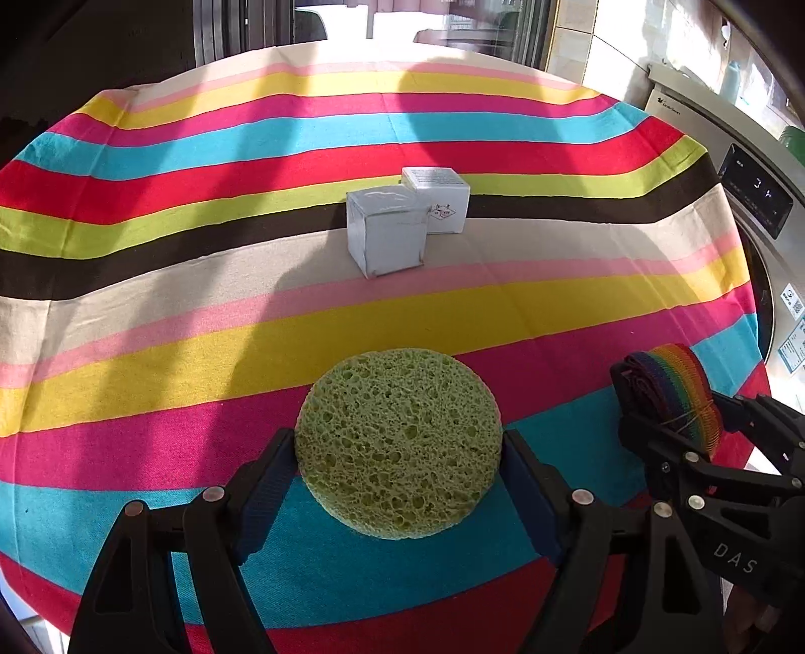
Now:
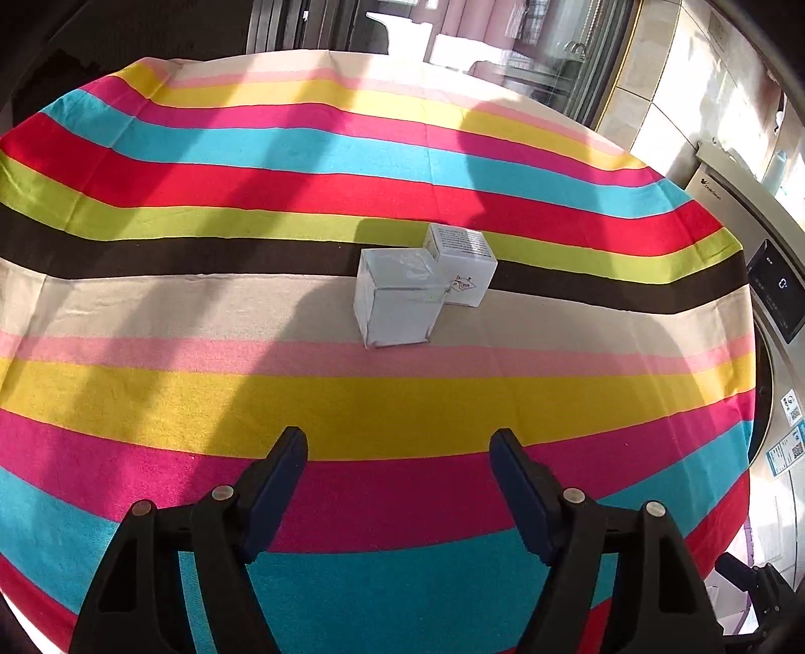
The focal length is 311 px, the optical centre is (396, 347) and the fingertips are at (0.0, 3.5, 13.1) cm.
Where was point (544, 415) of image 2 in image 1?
[547, 313]
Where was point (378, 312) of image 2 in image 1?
[372, 238]
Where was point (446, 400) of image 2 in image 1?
[450, 309]
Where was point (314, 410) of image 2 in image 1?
[330, 335]
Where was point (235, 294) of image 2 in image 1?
[238, 263]
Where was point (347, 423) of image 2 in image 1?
[363, 342]
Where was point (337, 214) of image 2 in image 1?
[316, 184]
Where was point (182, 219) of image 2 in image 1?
[173, 218]
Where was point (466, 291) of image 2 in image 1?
[447, 219]
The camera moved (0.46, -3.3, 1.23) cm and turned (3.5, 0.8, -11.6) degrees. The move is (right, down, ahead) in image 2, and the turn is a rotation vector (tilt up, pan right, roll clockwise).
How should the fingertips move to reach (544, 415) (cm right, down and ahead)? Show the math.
Match in image 1: (547, 313)
Lens distortion: too large to triangulate
Depth by eye ≈ 16.6 cm
Right of the camera ≈ 8.7 cm
Down from the camera ≈ 4.0 cm
From the fingertips = (right, down, depth) - fingertips = (8.7, 4.0, 16.6) - (0.0, 3.5, 13.1) = (8.7, 0.5, 3.5) cm
Between the fingers? no
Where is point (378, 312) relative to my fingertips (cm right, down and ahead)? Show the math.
Match in image 1: (372, 238)
Lens distortion: too large to triangulate
Depth by eye ≈ 15.1 cm
Right of the camera = (x - centre x) · depth / focal length = (378 - 396) · 15.1 / 311 = -0.9 cm
Down from the camera = (y - centre y) · depth / focal length = (312 - 347) · 15.1 / 311 = -1.7 cm
From the fingertips = (right, down, depth) - fingertips = (-0.9, -1.7, 15.1) - (0.0, 3.5, 13.1) = (-0.9, -5.2, 2.0) cm
Between the fingers? no
